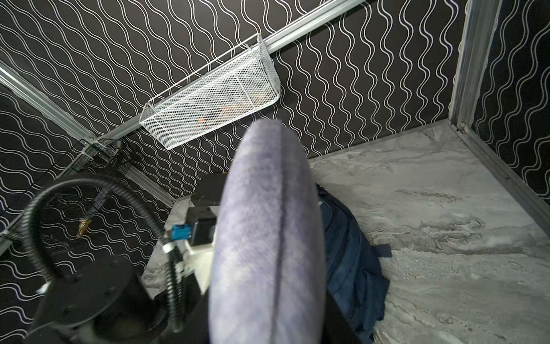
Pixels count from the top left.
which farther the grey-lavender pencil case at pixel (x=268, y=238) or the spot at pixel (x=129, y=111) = the spot at pixel (x=129, y=111)
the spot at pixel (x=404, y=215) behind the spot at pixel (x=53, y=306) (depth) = 303 mm
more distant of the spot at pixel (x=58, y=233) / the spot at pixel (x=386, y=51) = the spot at pixel (x=58, y=233)
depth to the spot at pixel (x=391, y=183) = 537 mm
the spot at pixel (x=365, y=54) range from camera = 503 mm
